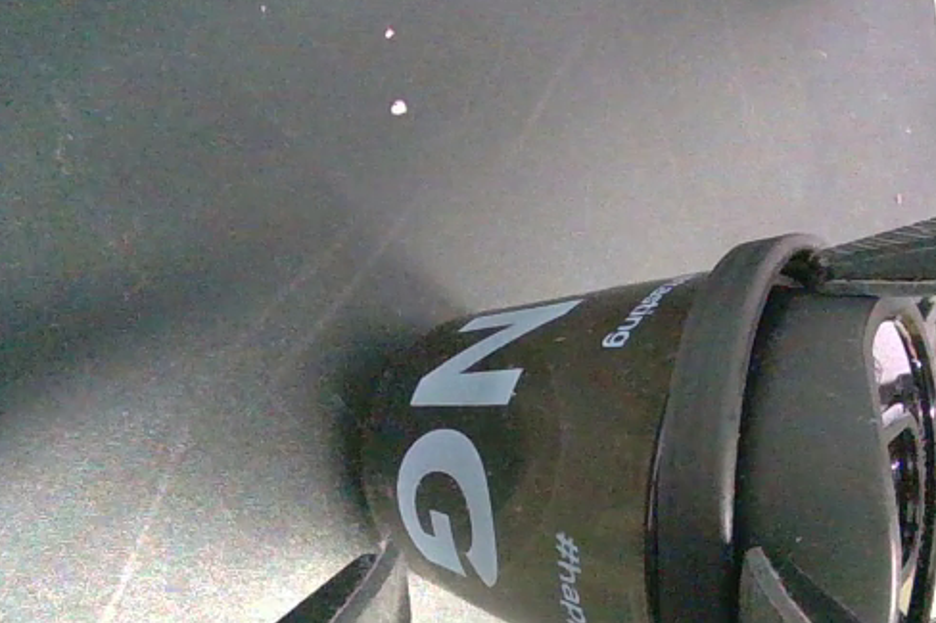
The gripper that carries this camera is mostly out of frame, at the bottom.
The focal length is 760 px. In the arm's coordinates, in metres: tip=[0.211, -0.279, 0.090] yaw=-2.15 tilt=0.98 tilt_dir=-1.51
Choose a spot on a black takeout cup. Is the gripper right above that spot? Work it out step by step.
Black takeout cup: pixel (530, 507)
Spot straight below the gripper: (250, 521)
Offset right in the image ≈ 0.014 m
Offset up in the image ≈ 0.008 m
Image right, in the arm's axes = (cos(yaw), sin(yaw)) = (cos(-2.15), sin(-2.15)) = (-0.547, -0.837)
Image up, in the arm's axes = (-sin(yaw), cos(yaw)) = (0.837, -0.547)
Move = offset right × image right + offset up × image up = 0.014 × (-0.547, -0.837) + 0.008 × (0.837, -0.547) = (-0.001, -0.016) m
New position = tip + move = (0.211, -0.279) + (-0.001, -0.016) = (0.210, -0.295) m
Length of the move = √((-0.001)² + (-0.016)²) = 0.016 m
Lined up (within 0.02 m)? 0.016 < 0.02, so yes
